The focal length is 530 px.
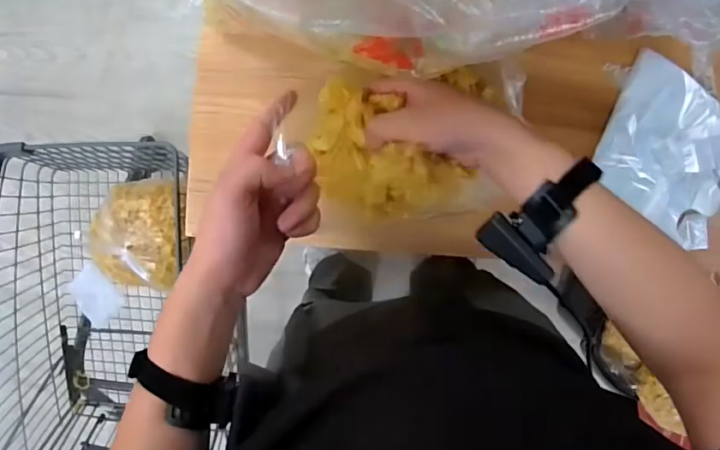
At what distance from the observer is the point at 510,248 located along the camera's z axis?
0.412 meters

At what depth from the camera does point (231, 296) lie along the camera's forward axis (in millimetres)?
361

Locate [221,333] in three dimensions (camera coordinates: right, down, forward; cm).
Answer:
(-10.0, 7.8, 36.6)

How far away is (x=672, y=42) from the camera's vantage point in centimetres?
62.5

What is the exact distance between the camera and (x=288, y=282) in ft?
4.718

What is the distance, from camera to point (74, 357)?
1.002 metres

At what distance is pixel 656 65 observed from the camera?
63.1 cm

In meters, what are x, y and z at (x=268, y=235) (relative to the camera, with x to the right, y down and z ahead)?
(-0.068, 0.008, 0.387)

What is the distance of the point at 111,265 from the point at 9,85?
102.0 cm

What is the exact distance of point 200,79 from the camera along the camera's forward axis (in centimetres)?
62.9

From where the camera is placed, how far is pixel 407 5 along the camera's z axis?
0.272 m

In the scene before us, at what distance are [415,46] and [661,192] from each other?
1.687ft

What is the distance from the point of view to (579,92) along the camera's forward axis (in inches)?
25.41

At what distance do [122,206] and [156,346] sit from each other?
21.52 inches

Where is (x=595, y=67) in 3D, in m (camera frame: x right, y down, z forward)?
(0.317, -0.213, 0.637)
